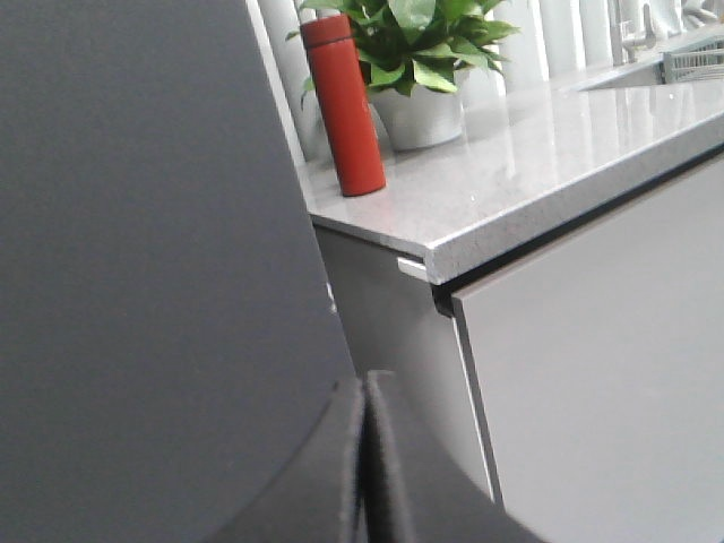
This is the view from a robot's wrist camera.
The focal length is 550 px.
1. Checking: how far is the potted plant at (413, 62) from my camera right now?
Its depth is about 0.932 m.
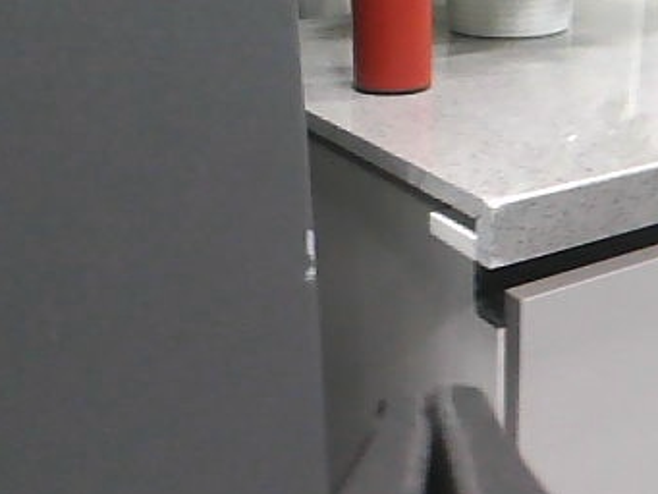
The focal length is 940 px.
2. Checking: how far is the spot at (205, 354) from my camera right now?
Its depth is about 0.481 m.
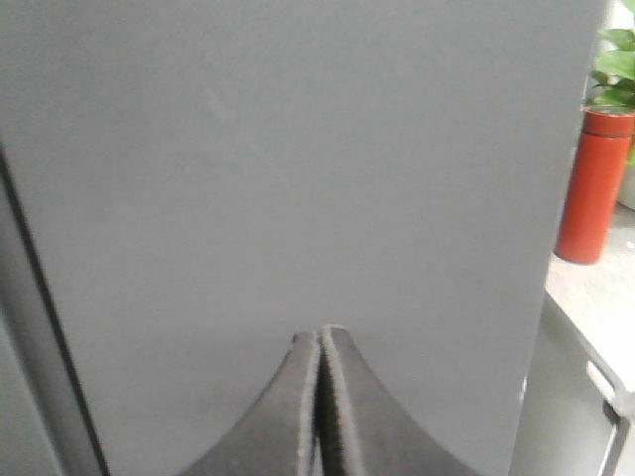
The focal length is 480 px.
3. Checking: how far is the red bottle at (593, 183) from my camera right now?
Its depth is about 0.687 m.
